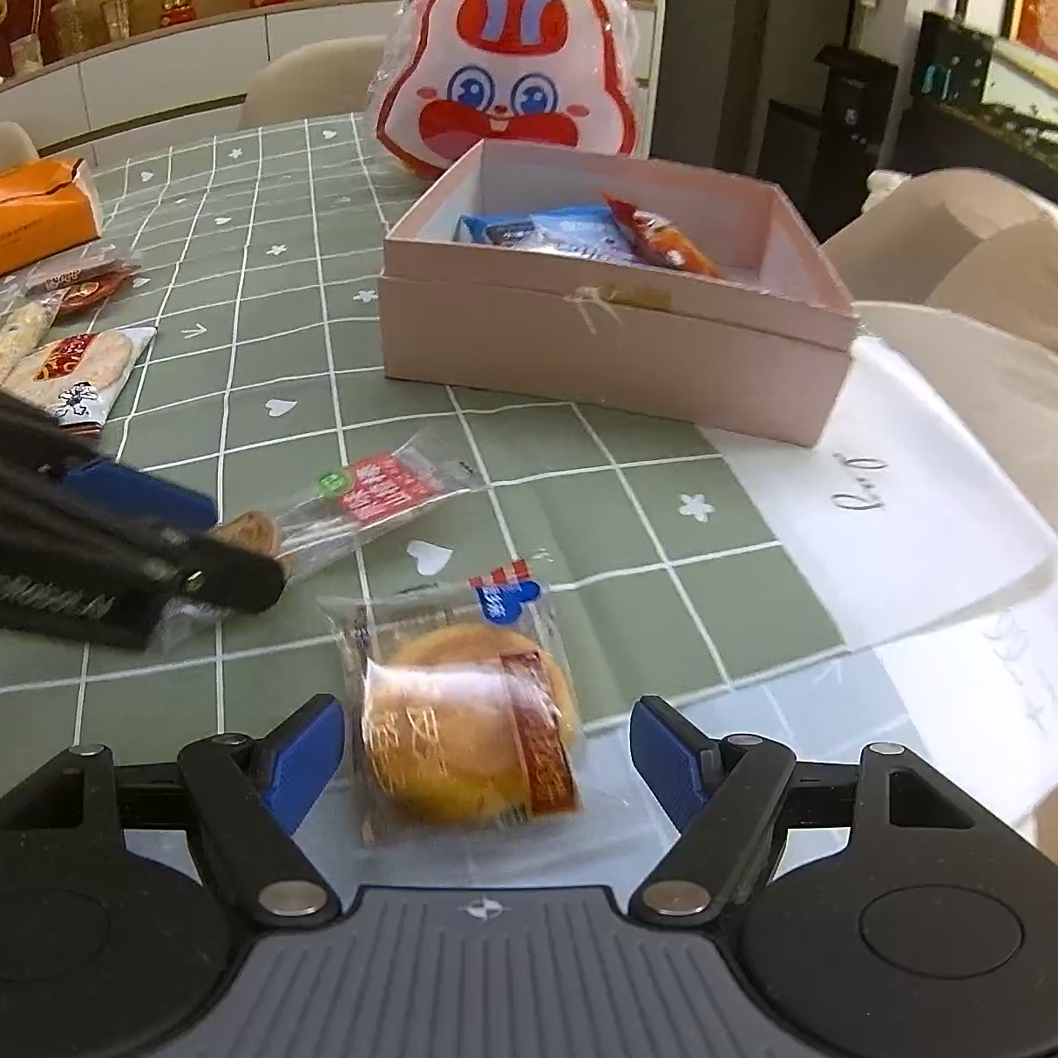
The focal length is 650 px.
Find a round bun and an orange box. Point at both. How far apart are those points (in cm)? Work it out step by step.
Round bun: pixel (450, 764), depth ≈ 12.8 cm
Orange box: pixel (38, 210), depth ≈ 39.3 cm
Gap across the image ≈ 49.5 cm
Depth gap = 39.3 - 12.8 = 26.5 cm
Distance = sqrt(gap across the image^2 + depth gap^2) = sqrt(49.5^2 + 26.5^2) = 56.1 cm
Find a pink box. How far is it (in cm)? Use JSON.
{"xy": [749, 351], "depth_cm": 23.8}
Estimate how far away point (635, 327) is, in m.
0.242
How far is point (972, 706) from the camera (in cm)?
17.7
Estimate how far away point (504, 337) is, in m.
0.259
